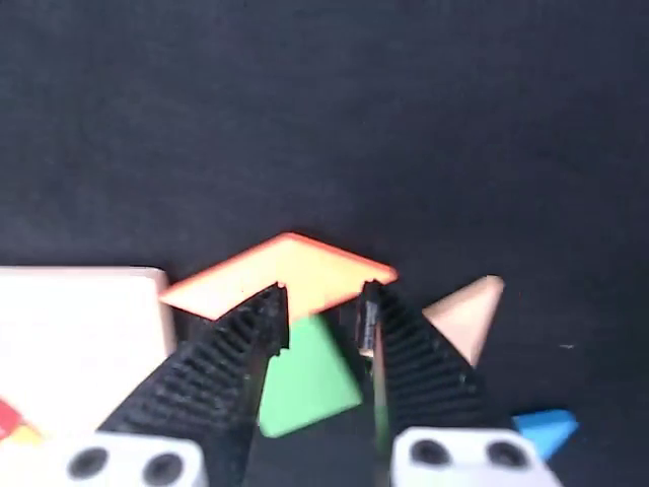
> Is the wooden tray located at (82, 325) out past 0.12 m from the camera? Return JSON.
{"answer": true}
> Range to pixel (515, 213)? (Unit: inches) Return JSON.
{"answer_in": 5.6}
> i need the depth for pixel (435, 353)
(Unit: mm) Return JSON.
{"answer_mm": 101}
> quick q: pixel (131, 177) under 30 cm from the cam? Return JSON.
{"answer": true}
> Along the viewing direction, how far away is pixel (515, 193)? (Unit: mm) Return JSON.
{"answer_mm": 141}
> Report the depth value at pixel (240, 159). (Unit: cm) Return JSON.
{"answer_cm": 14.3}
